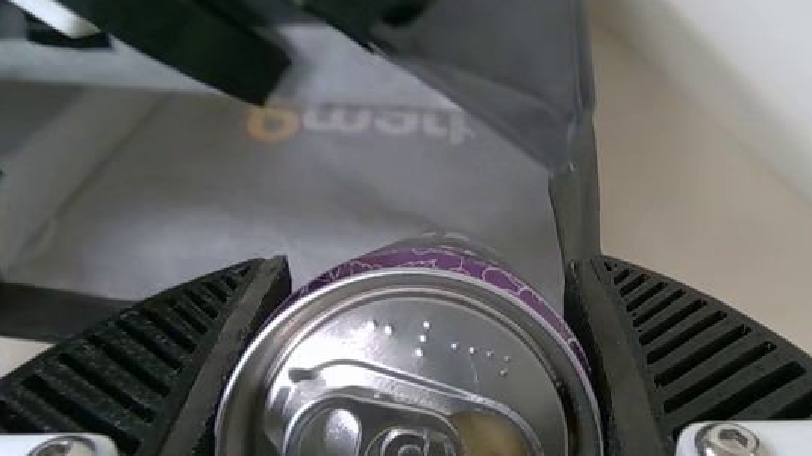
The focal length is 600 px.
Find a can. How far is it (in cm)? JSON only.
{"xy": [408, 432], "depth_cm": 8.0}
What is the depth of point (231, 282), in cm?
10.7
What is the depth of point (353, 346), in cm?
8.7
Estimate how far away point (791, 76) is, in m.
0.399
